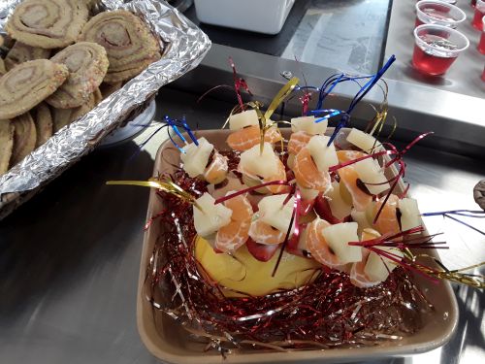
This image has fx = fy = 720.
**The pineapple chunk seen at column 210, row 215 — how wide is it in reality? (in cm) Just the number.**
2.5

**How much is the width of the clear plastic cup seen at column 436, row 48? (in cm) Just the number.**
6.2

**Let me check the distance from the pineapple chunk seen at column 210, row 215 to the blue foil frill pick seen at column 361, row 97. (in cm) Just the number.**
12.3

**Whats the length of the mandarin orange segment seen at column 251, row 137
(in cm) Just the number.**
3.8

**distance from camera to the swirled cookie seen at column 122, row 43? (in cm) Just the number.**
66.1

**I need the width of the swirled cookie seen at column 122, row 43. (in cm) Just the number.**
6.6

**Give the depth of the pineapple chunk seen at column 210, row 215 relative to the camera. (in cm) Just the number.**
44.9

